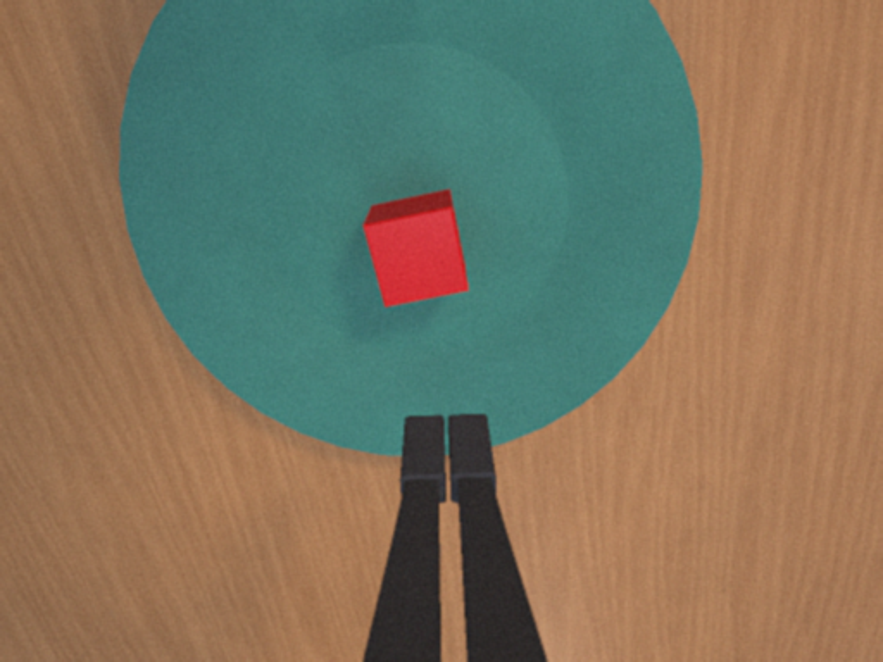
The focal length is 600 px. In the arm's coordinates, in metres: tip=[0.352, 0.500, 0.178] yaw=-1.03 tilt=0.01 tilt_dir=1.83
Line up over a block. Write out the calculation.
Block: at (416, 249)
Where the gripper would land: (442, 280)
Offset right in the picture ≈ -0.010 m
Offset up in the picture ≈ 0.013 m
Picture right, in the arm's axes = (cos(yaw), sin(yaw)) = (cos(-1.03), sin(-1.03)) = (0.515, -0.857)
Picture up, in the arm's axes = (-sin(yaw), cos(yaw)) = (0.857, 0.515)
Move = offset right × picture right + offset up × picture up = -0.010 × (0.515, -0.857) + 0.013 × (0.857, 0.515) = (0.006, 0.015) m
New position = tip + move = (0.352, 0.500) + (0.006, 0.015) = (0.358, 0.515) m
Length of the move = √(0.006² + 0.015²) = 0.016 m
Lined up to begin with (within 0.02 m)? 0.016 < 0.02, so yes
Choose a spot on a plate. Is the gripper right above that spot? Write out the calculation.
Plate: at (390, 118)
Where the gripper would land: (442, 280)
Offset right in the picture ≈ -0.018 m
Offset up in the picture ≈ 0.055 m
Picture right, in the arm's axes = (cos(yaw), sin(yaw)) = (cos(-1.03), sin(-1.03)) = (0.515, -0.857)
Picture up, in the arm's axes = (-sin(yaw), cos(yaw)) = (0.857, 0.515)
Move = offset right × picture right + offset up × picture up = -0.018 × (0.515, -0.857) + 0.055 × (0.857, 0.515) = (0.038, 0.044) m
New position = tip + move = (0.352, 0.500) + (0.038, 0.044) = (0.390, 0.544) m
Length of the move = √(0.038² + 0.044²) = 0.058 m
Lined up (within 0.02 m)? 0.058 ≥ 0.02, so no
